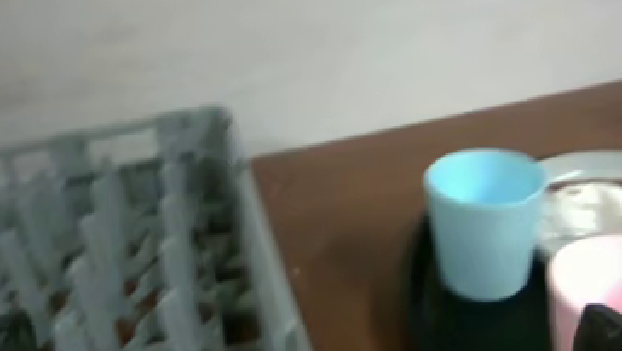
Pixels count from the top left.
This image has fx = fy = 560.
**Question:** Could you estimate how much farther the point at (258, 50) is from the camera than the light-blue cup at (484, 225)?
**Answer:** approx. 10.2 in

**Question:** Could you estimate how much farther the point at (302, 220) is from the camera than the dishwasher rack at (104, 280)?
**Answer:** approx. 4.8 in

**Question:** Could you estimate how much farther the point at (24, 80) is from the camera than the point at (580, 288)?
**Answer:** approx. 11.2 in

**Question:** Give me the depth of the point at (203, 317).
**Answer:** approx. 15.7 in

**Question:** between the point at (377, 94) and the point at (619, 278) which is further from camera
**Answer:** the point at (377, 94)

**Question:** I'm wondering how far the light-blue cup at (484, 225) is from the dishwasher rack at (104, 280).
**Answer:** approx. 10.2 in

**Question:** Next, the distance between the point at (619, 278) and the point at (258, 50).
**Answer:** approx. 16.7 in

